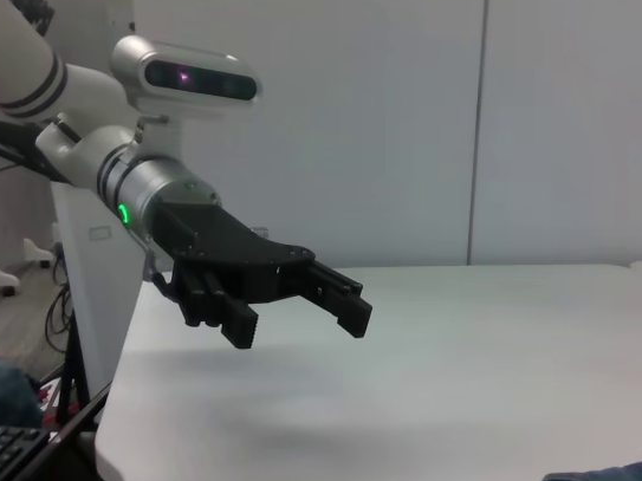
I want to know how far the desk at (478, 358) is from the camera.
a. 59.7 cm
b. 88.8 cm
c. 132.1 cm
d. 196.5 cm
a
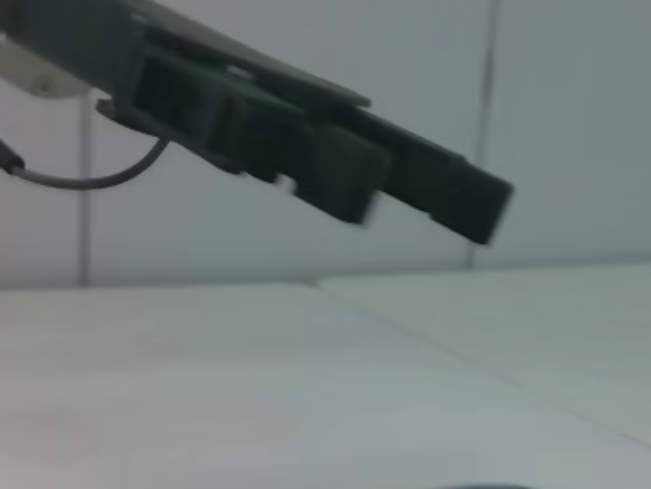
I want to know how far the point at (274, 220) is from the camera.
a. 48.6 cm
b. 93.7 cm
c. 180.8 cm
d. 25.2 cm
b
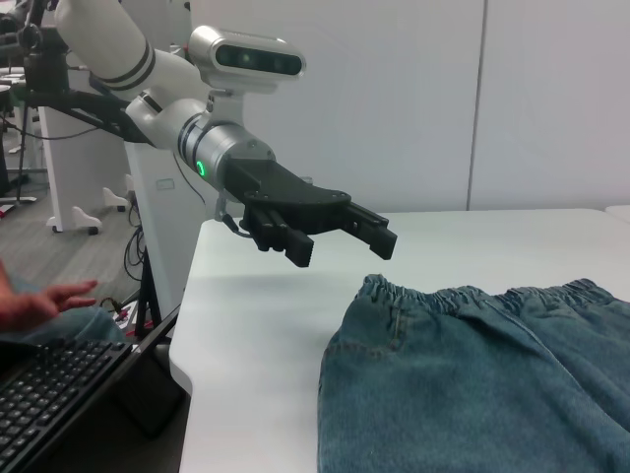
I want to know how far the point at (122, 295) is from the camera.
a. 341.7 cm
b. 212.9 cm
b
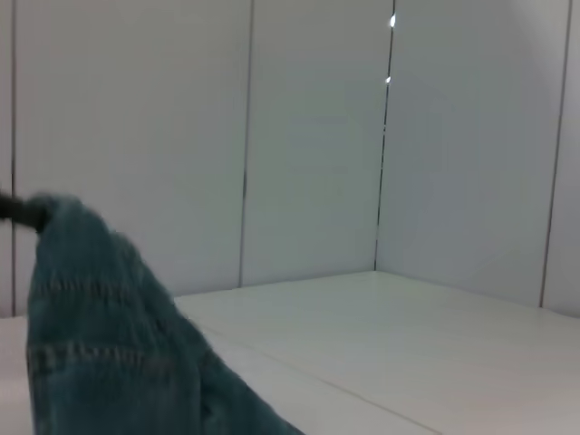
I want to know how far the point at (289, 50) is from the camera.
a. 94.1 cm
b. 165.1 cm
a
